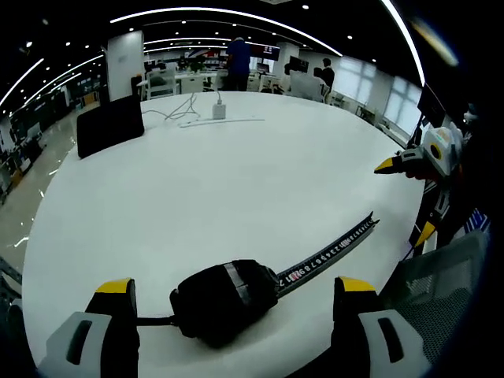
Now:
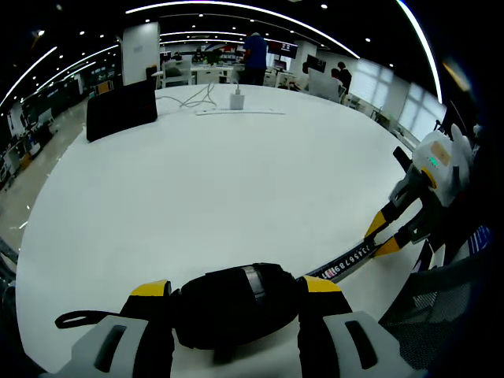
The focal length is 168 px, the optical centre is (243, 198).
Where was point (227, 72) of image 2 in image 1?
[211, 78]
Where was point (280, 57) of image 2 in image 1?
[263, 60]
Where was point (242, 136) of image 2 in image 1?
[225, 145]
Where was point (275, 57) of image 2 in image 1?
[258, 61]
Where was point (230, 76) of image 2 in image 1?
[214, 82]
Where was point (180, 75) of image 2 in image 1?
[165, 83]
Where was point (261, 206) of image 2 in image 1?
[244, 211]
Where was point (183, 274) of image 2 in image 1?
[178, 276]
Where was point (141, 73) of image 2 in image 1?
[126, 83]
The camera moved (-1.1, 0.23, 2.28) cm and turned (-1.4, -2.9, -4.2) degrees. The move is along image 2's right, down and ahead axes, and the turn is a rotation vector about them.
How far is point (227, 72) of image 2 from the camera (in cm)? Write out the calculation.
Match in image 1: (211, 78)
Lens distortion: too large to triangulate
Depth by eye ≈ 234.6 cm
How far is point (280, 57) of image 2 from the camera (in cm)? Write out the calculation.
Match in image 1: (263, 60)
Lens distortion: too large to triangulate
Depth by eye ≈ 235.8 cm
